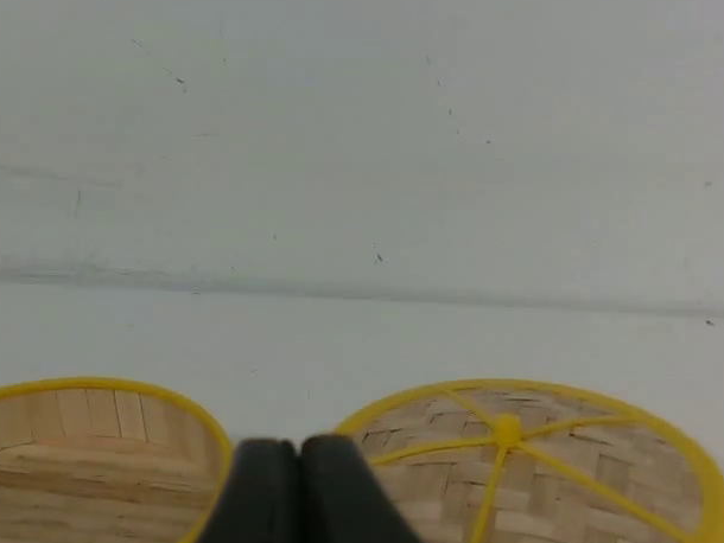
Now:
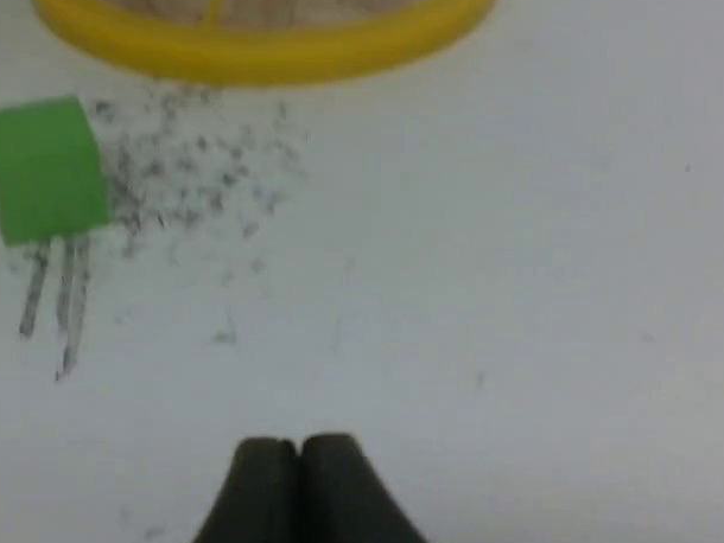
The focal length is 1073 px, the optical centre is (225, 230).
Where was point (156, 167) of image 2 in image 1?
out of view
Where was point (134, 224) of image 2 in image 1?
out of view
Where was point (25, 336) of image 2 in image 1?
out of view
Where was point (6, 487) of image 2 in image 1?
out of view
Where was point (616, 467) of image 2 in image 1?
out of view
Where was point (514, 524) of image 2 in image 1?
out of view
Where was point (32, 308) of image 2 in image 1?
out of view
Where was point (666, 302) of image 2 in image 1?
out of view
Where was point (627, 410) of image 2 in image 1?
out of view
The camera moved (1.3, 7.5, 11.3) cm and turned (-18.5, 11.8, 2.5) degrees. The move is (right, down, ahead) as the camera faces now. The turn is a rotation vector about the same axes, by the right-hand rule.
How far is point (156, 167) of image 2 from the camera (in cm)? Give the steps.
In image 1: out of view, so can't triangulate
Depth ≈ 40.0 cm
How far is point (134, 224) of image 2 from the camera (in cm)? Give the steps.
In image 1: out of view, so can't triangulate
Depth ≈ 37.1 cm
